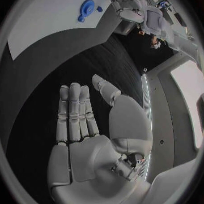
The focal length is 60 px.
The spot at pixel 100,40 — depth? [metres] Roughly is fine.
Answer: About 0.49 metres.
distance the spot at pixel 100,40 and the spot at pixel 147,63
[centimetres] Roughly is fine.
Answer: About 301 centimetres.
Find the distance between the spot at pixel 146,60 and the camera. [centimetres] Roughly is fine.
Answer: About 214 centimetres.
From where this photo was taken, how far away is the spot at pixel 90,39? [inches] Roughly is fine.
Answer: About 13 inches.
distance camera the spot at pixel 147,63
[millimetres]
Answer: About 2205 millimetres.
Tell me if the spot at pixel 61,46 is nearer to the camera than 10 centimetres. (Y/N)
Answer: N.
